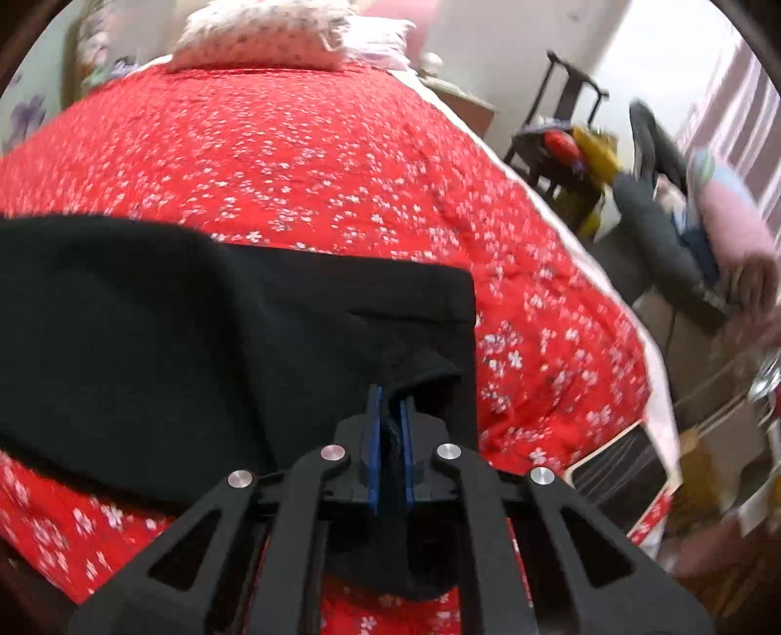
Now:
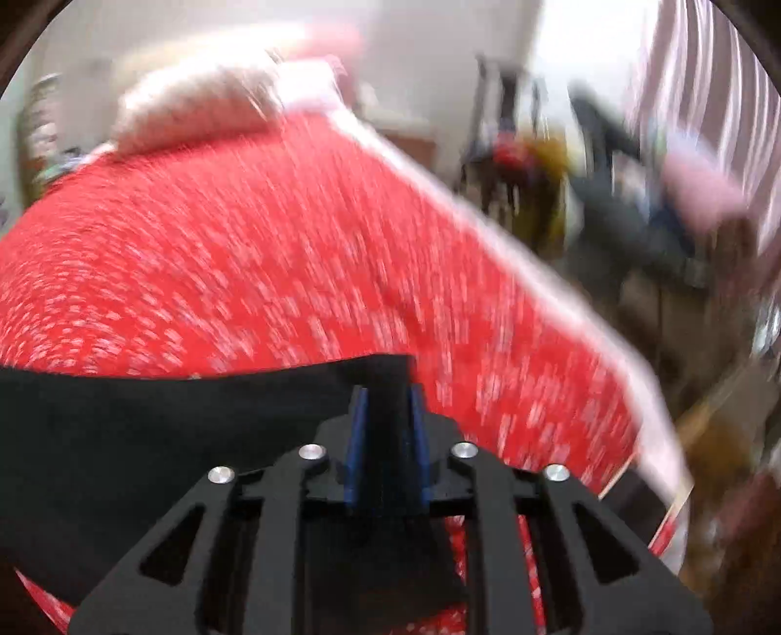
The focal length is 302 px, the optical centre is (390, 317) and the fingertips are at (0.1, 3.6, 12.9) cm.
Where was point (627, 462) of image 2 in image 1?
[637, 422]
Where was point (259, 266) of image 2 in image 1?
[325, 165]
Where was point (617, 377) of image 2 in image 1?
[638, 337]
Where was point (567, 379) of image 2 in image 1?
[596, 322]
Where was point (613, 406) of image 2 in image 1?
[633, 359]
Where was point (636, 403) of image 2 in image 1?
[650, 373]
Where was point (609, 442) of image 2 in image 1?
[626, 391]
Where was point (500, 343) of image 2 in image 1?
[542, 272]
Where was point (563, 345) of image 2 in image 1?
[594, 292]
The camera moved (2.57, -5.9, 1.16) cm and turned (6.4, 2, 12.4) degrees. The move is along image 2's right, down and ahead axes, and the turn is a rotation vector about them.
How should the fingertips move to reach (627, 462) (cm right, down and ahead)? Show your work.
Match in image 1: (637, 422)
Lens distortion: too large to triangulate
Estimated depth ~ 16.3 cm
Right of the camera ~ 19.0 cm
Down from the camera ~ 11.6 cm
Offset = (right, down, depth) - fingertips = (19.0, 11.6, 16.3) - (0.1, 3.6, 12.9) = (18.9, 8.0, 3.4) cm
Would the fingertips close on that exact spot? no
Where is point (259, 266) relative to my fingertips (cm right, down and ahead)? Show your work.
Match in image 1: (325, 165)
Lens distortion: too large to triangulate
Estimated depth ~ 29.1 cm
Right of the camera ~ -13.7 cm
Down from the camera ~ -5.3 cm
Offset = (right, down, depth) - fingertips = (-13.7, -5.3, 29.1) - (0.1, 3.6, 12.9) = (-13.8, -8.9, 16.2) cm
Would the fingertips close on that exact spot? no
